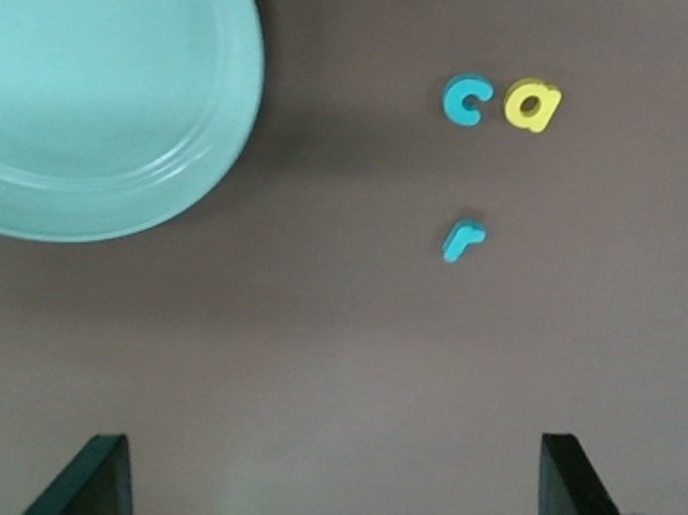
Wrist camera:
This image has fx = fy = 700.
**I want to know how far the green plate seen at (33, 46) is from the camera. Tell me briefly.**
Looks like 31.4 centimeters.

**What move in the plane at right angles to the fingers makes the tool tip face the green plate seen at (33, 46) head-on? Tell me briefly.**
The offset is 14.7 centimeters left and 11.1 centimeters up.

